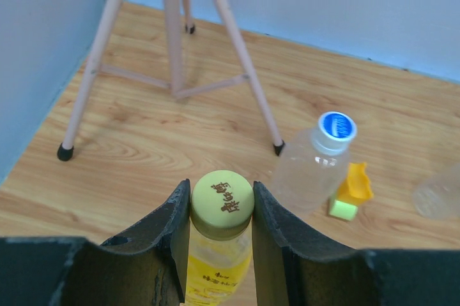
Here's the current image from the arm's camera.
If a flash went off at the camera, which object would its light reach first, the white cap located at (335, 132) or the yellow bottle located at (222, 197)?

The yellow bottle

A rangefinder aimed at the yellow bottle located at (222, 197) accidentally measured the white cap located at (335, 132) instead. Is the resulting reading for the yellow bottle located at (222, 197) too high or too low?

Too high

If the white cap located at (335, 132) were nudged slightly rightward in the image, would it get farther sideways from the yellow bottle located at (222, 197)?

Yes

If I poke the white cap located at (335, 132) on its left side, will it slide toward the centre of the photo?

No

